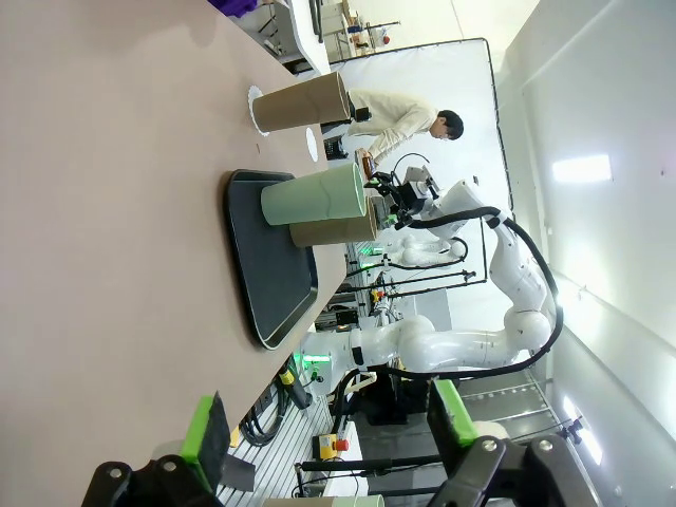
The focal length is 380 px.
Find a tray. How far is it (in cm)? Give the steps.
Pixel: (277, 306)
Edge pixels: (254, 171), (290, 332)
Span in the image = √((290 - 254)² + (332 - 171)²) = 165 px
Actual span ≈ 26.9 cm
Depth = focal length × actual span / span in the image = 380 × 26.9 / 165 = 62.0 cm
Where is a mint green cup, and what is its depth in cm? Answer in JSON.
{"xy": [312, 200], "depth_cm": 56.3}
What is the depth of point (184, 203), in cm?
39.5
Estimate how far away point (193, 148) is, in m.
0.43
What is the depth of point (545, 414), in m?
3.41
